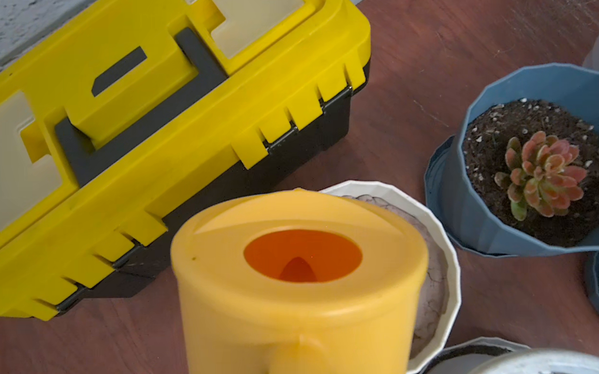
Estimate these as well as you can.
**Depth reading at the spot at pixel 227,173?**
28.1 cm

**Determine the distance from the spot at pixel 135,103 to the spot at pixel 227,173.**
8.8 cm

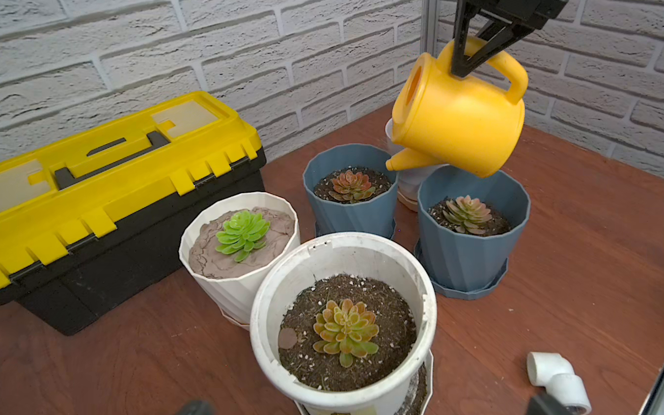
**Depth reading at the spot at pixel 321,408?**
24.3 cm

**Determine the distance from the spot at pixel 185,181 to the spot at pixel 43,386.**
28.4 cm

